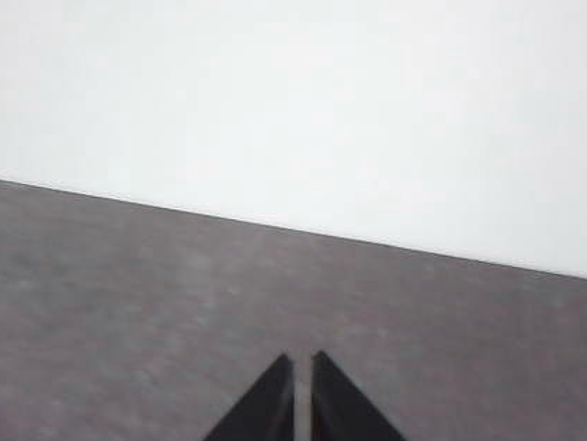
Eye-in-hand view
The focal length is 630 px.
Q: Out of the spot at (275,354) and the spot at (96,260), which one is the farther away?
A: spot at (96,260)
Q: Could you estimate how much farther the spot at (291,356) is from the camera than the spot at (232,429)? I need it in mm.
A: 456
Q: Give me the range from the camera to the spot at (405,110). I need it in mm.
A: 701
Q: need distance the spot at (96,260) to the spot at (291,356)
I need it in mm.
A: 251
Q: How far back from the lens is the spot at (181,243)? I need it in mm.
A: 726
